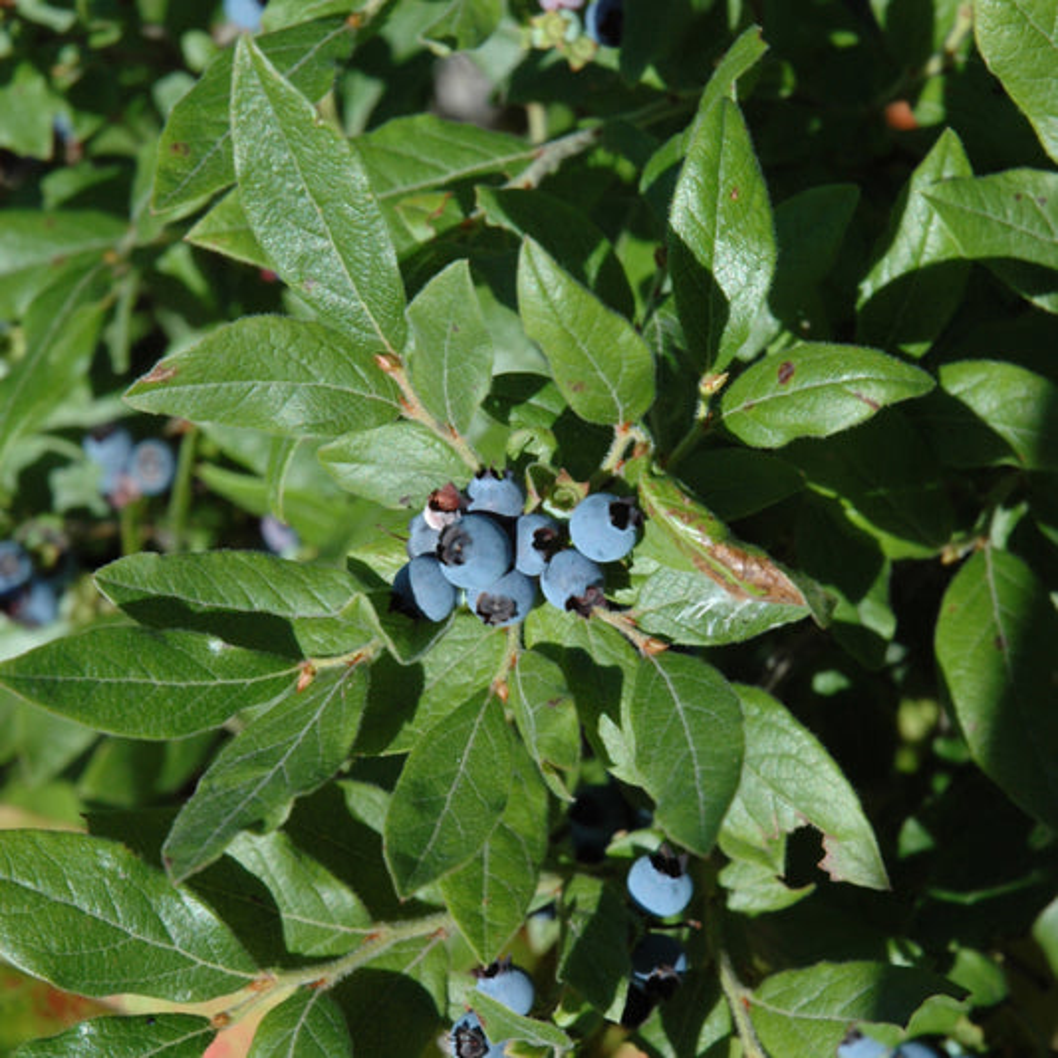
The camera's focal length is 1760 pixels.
- the green leaf at (312, 205) camera range: 20 cm
- length of the green leaf at (312, 205): 4 cm
- depth to the blueberry stem at (421, 411): 20 cm
- approx. length of the shaded leaf at (1005, 675): 4 cm
